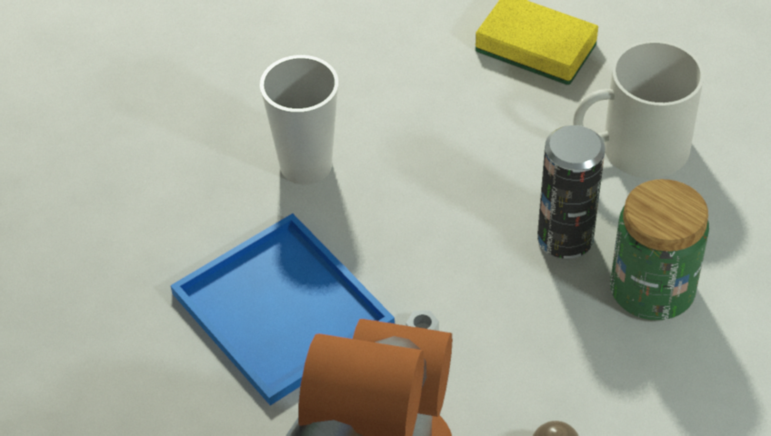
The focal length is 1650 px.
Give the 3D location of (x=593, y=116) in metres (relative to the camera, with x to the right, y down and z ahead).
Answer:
(0.208, -0.102, 1.656)

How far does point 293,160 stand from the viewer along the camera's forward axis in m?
1.575

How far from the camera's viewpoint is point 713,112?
165.7cm

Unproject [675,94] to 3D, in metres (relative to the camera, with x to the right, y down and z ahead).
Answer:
(0.284, -0.120, 1.616)

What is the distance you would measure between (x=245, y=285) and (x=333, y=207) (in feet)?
0.407

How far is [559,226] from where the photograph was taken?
150.2 cm

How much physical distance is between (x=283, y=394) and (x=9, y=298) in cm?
28.0

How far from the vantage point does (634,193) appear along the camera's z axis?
1.439 metres

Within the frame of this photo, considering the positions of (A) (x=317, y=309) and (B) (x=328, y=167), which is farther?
(B) (x=328, y=167)

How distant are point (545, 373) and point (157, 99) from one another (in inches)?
19.92

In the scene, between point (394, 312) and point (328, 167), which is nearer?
point (394, 312)

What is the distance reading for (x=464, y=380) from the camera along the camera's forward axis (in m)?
1.457

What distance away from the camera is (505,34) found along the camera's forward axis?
169.4cm

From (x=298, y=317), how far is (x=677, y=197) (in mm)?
356

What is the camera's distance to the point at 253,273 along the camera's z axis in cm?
153.3

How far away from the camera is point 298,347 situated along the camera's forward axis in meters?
1.478

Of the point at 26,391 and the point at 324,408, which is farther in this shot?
the point at 26,391
